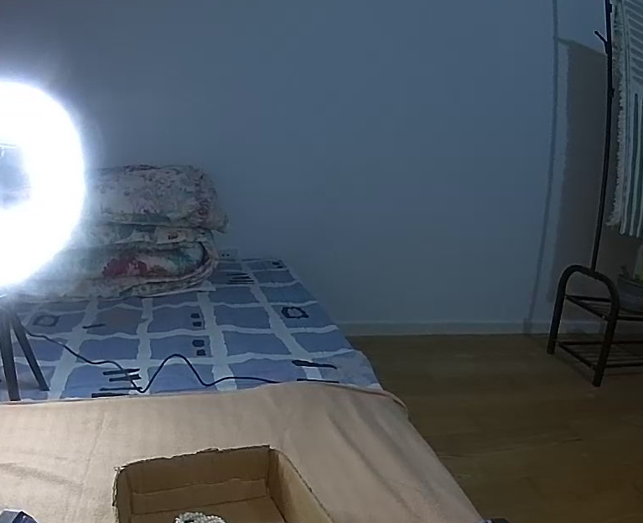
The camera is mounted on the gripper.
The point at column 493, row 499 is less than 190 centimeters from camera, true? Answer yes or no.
Yes.

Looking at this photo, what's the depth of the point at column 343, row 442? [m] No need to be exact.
0.64 meters.

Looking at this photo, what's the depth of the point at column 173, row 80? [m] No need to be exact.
1.64 meters.

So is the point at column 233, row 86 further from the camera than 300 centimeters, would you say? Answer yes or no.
No.

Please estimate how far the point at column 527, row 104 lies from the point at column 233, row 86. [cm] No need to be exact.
119 centimeters.

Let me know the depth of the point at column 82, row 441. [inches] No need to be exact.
23 inches.

